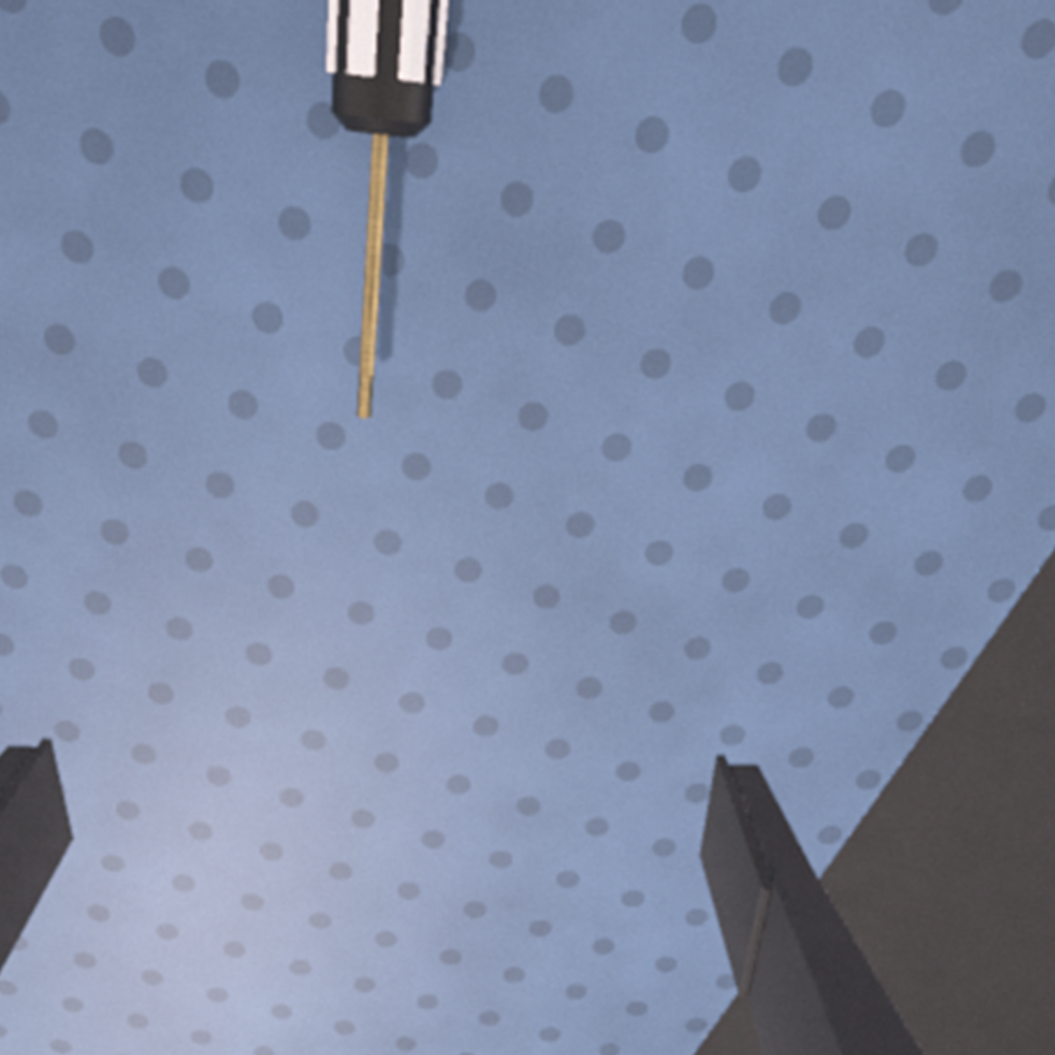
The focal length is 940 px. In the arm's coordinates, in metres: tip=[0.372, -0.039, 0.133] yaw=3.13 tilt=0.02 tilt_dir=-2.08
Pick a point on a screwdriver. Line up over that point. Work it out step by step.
Screwdriver: at (381, 103)
Where the gripper would land: (429, 450)
Error right in the picture ≈ -0.008 m
Error up in the picture ≈ 0.075 m
Picture right, in the arm's axes = (cos(yaw), sin(yaw)) = (cos(3.13), sin(3.13)) = (-1.000, 0.012)
Picture up, in the arm's axes = (-sin(yaw), cos(yaw)) = (-0.012, -1.000)
Move = error right * picture right + error up * picture up = -0.008 * (-1.000, 0.012) + 0.075 * (-0.012, -1.000) = (0.007, -0.075) m
Target = tip + move = (0.372, -0.039) + (0.007, -0.075) = (0.379, -0.114) m
Length of the move = sqrt(0.007^2 + (-0.075)^2) = 0.075 m
Lined up to begin with (within 0.02 m)? 0.075 >= 0.02, so no
